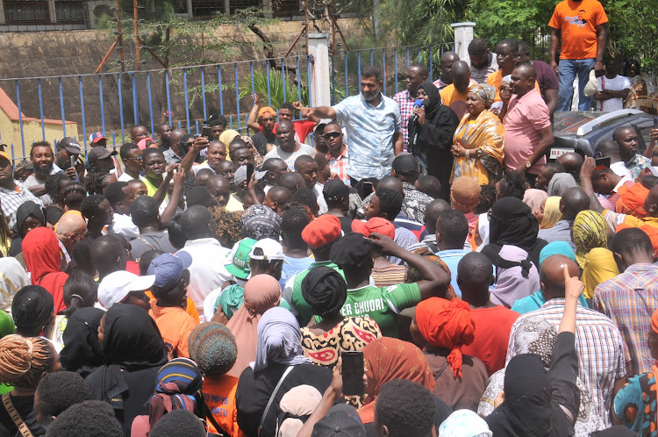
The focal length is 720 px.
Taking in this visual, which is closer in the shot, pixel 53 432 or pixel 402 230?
pixel 53 432

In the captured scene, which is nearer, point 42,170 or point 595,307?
point 595,307

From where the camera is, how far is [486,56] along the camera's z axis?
8.91 meters

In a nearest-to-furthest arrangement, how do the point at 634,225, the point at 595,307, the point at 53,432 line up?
the point at 53,432 < the point at 595,307 < the point at 634,225

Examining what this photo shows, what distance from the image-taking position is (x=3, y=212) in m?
6.18

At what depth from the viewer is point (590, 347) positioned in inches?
141

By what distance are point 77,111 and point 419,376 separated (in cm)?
1705

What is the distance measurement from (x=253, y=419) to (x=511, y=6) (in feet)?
36.1

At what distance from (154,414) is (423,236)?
3.00 meters

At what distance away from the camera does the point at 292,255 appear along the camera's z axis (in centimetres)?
516

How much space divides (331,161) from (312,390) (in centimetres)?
497

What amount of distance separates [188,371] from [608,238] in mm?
3150

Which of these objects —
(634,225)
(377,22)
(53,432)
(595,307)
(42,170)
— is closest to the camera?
(53,432)

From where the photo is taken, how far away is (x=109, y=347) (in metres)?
3.71

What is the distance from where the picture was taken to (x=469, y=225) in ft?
19.3

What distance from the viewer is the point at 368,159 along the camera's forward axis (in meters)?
7.81

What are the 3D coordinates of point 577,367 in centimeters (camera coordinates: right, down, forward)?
(113, 68, 326)

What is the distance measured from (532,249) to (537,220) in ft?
1.86

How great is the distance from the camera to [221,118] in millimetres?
9797

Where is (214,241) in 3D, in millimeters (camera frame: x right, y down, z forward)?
(-861, 175, 5391)

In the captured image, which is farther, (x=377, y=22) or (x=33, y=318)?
(x=377, y=22)

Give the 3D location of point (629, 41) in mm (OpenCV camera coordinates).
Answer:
(5084, -2991, 12125)

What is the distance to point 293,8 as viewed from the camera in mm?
21594
